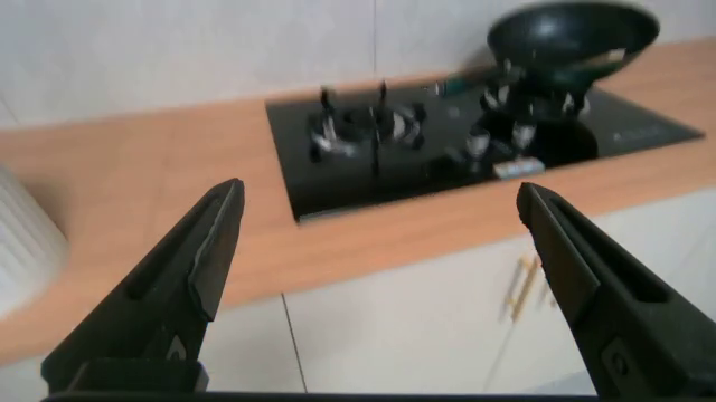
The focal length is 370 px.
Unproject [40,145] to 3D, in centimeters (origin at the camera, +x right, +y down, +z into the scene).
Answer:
(-58.8, -10.2, 67.4)

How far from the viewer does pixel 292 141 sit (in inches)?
26.08

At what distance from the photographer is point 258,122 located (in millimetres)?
732

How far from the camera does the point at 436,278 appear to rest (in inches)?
20.77

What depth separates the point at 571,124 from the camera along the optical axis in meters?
0.691

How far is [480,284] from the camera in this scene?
582 millimetres

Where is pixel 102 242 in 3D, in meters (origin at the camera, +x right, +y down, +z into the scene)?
(-0.327, 0.055, 0.466)

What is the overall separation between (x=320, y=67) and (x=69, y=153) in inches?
21.03

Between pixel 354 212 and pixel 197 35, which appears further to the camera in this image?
pixel 197 35

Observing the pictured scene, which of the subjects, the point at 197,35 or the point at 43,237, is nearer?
the point at 43,237

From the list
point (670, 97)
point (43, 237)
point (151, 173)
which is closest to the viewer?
point (43, 237)

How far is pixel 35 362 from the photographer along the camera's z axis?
0.380m

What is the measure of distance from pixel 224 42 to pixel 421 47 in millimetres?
470

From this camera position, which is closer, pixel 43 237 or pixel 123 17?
pixel 43 237

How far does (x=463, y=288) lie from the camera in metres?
0.577

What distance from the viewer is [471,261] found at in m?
0.524

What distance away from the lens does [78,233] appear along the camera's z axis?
1.573 ft

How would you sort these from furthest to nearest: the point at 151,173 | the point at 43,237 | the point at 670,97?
the point at 670,97 > the point at 151,173 > the point at 43,237

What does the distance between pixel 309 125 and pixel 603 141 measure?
54.0cm

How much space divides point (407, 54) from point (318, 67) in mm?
233

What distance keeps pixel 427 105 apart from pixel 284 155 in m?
0.335

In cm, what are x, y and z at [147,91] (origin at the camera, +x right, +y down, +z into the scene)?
(-45.0, -23.6, 78.0)

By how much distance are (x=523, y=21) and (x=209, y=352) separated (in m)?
0.836
